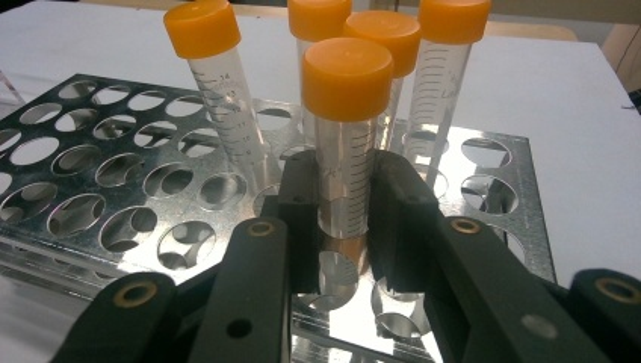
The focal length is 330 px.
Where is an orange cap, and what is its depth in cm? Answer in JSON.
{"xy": [201, 26], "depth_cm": 9.2}
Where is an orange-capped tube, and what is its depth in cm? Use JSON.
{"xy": [390, 27], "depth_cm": 8.3}
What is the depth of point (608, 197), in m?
0.21
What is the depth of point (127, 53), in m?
0.38
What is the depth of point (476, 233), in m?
0.07
